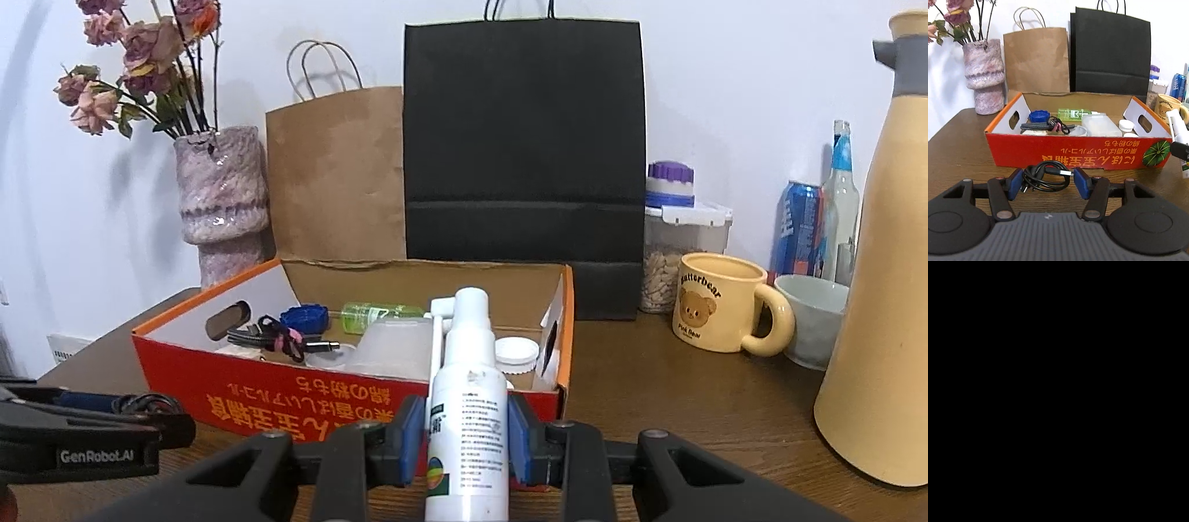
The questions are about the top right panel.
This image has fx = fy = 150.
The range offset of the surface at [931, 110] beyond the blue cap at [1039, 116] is 15 centimeters.
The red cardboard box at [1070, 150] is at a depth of 22 centimeters.
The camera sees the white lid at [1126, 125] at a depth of 35 centimeters.
